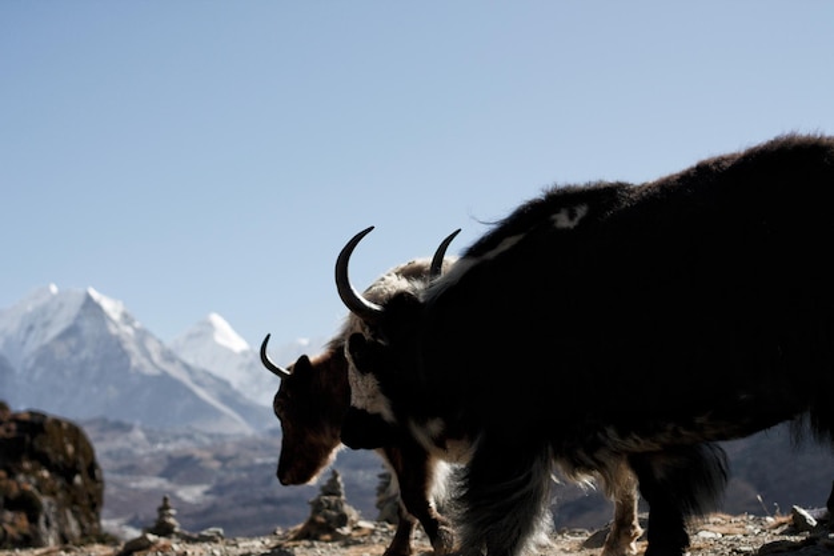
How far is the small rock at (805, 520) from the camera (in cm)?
832.0
